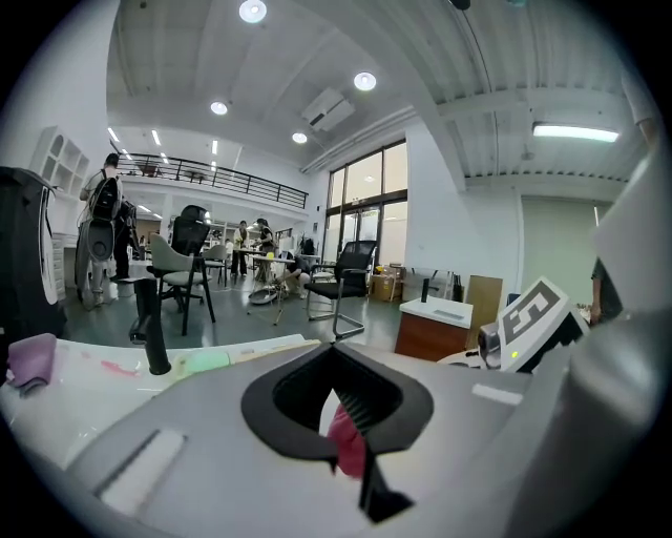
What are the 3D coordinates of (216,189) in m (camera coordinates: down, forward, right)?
(-2.494, 4.289, -3.726)

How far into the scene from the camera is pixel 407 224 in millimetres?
3394

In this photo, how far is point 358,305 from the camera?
8.666 feet

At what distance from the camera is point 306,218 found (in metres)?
6.633

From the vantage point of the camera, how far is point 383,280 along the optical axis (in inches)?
124.52

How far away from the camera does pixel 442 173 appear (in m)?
2.751

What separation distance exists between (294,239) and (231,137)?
4665 millimetres

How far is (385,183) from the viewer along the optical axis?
4.253m

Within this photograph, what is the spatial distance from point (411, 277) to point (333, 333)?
239.8 centimetres

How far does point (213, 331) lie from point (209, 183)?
5.989 metres

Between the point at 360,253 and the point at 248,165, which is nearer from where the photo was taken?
the point at 360,253

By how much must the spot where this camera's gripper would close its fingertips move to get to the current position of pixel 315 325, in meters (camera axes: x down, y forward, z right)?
(0.593, 1.525, -0.162)

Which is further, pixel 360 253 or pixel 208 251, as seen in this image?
pixel 208 251

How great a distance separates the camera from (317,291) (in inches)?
57.04

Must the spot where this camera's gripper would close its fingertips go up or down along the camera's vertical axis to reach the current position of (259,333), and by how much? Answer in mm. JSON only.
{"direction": "down", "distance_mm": 548}

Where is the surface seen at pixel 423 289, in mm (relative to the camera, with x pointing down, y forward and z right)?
(180, 1061, 691)

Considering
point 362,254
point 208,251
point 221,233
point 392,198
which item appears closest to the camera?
point 362,254

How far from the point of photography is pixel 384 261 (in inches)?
167.10

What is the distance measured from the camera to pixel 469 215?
2.418 metres

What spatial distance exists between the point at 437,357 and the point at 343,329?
1018mm

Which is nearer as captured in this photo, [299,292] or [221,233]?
[299,292]

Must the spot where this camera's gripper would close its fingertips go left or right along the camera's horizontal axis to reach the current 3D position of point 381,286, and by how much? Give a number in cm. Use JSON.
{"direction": "right", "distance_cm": 107.2}

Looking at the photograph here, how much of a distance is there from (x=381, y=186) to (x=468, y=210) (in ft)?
8.478

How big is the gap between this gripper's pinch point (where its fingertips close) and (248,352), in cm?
30.3

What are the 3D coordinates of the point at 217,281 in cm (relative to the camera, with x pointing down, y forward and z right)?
(34.0, 295.1, -237.4)

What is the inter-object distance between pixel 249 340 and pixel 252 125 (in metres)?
6.885

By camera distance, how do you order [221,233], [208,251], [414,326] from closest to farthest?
1. [414,326]
2. [208,251]
3. [221,233]
